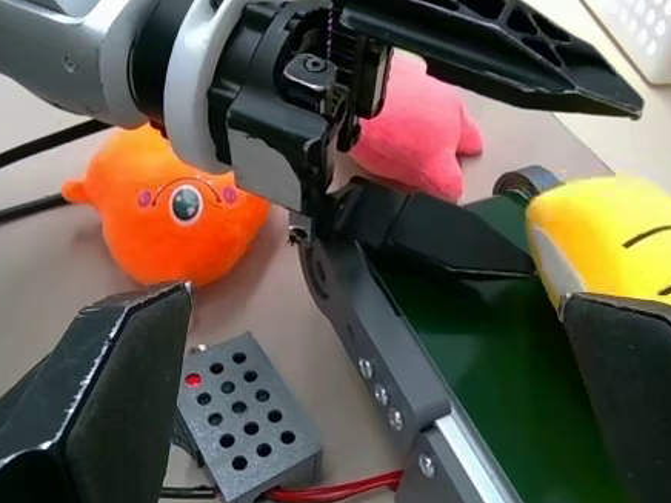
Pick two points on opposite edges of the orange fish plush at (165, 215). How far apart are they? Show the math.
True span ≈ 8.8 cm
Edge pixels: (90, 160), (234, 265)
Apparent span = √((234 - 90)² + (265 - 160)²) = 178 px
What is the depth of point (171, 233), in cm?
26.9
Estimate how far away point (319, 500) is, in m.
0.228
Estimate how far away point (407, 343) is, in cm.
20.6
